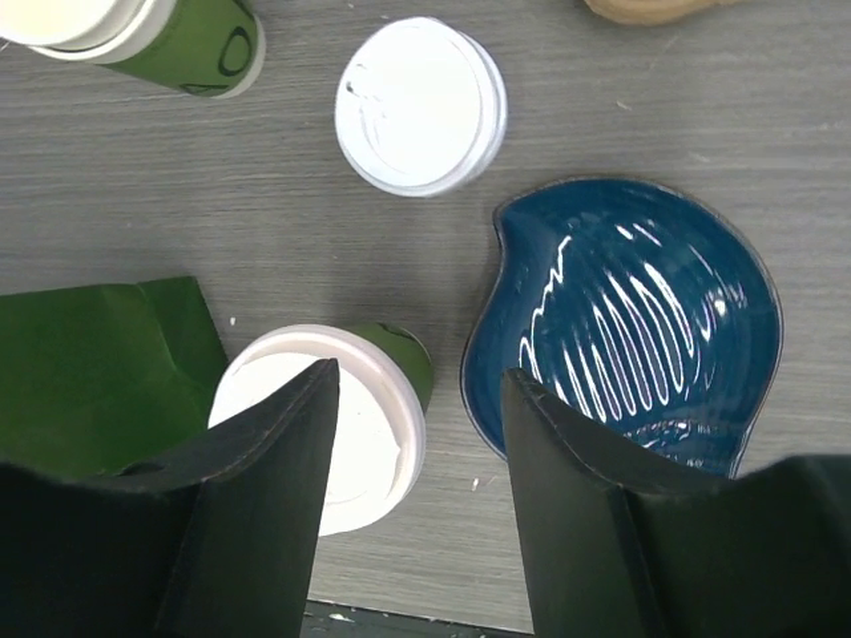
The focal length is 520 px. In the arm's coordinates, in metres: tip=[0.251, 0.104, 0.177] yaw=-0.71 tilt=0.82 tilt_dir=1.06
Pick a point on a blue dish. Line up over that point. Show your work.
Blue dish: pixel (633, 302)
Going straight down, the gripper lands at: (473, 333)
Offset right in the image: about 0.082 m
Offset up in the image: about 0.018 m
Image right, in the arm's axes = (cos(yaw), sin(yaw)) = (cos(-0.71), sin(-0.71)) = (0.758, -0.652)
Image up, in the arm's axes = (-sin(yaw), cos(yaw)) = (0.652, 0.758)
Move = offset right * image right + offset up * image up = 0.082 * (0.758, -0.652) + 0.018 * (0.652, 0.758) = (0.074, -0.040) m
New position = tip + move = (0.251, 0.104) + (0.074, -0.040) = (0.325, 0.064) m
Distance to move = sqrt(0.074^2 + (-0.040)^2) = 0.084 m
Lined up before the move (within 0.02 m)? 0.084 >= 0.02, so no
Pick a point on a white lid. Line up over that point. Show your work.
White lid: pixel (379, 441)
Going straight down, the gripper lands at: (473, 333)
Offset right in the image: about -0.025 m
Offset up in the image: about -0.034 m
Image right, in the arm's axes = (cos(yaw), sin(yaw)) = (cos(-0.71), sin(-0.71)) = (0.758, -0.652)
Image up, in the arm's axes = (-sin(yaw), cos(yaw)) = (0.652, 0.758)
Move = offset right * image right + offset up * image up = -0.025 * (0.758, -0.652) + (-0.034) * (0.652, 0.758) = (-0.041, -0.009) m
New position = tip + move = (0.251, 0.104) + (-0.041, -0.009) = (0.210, 0.095) m
Distance to move = sqrt((-0.041)^2 + (-0.009)^2) = 0.042 m
Lined up before the move (within 0.02 m)? 0.042 >= 0.02, so no
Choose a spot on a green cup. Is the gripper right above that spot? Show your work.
Green cup: pixel (196, 47)
Going straight down, the gripper lands at: (473, 333)
Offset right in the image: about -0.131 m
Offset up in the image: about 0.142 m
Image right, in the arm's axes = (cos(yaw), sin(yaw)) = (cos(-0.71), sin(-0.71)) = (0.758, -0.652)
Image up, in the arm's axes = (-sin(yaw), cos(yaw)) = (0.652, 0.758)
Move = offset right * image right + offset up * image up = -0.131 * (0.758, -0.652) + 0.142 * (0.652, 0.758) = (-0.007, 0.193) m
New position = tip + move = (0.251, 0.104) + (-0.007, 0.193) = (0.244, 0.297) m
Distance to move = sqrt((-0.007)^2 + 0.193^2) = 0.193 m
Lined up (within 0.02 m)? 0.193 >= 0.02, so no
